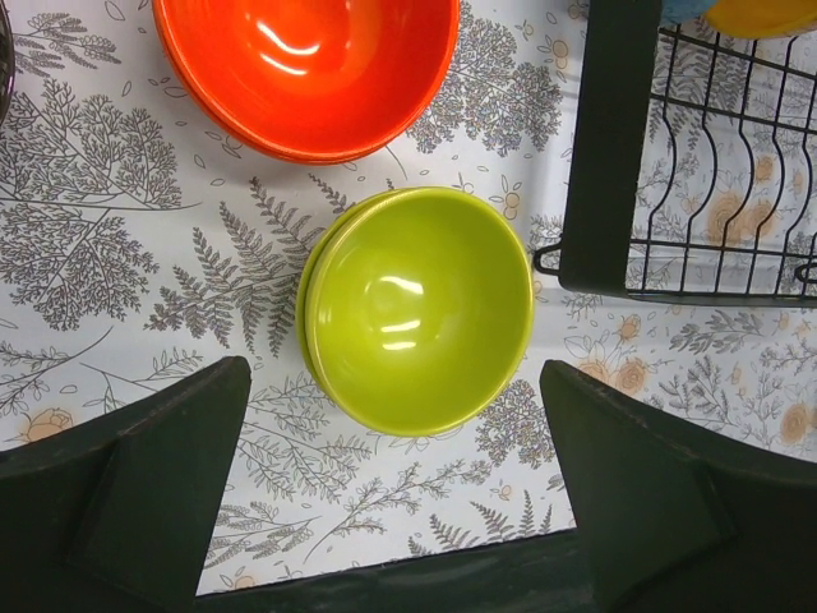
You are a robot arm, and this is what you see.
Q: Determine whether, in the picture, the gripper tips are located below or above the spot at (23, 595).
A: The gripper tips appear above the spot at (23, 595) in the picture.
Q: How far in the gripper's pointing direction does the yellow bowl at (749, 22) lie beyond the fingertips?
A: Close to 0.21 metres.
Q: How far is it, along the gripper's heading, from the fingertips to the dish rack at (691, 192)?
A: The dish rack at (691, 192) is 0.22 metres ahead.
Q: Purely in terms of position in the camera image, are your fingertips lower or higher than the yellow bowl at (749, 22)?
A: The fingertips are lower in the camera image.
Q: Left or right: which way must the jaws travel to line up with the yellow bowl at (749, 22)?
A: Confirmed: right.
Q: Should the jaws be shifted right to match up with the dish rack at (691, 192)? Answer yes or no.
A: yes
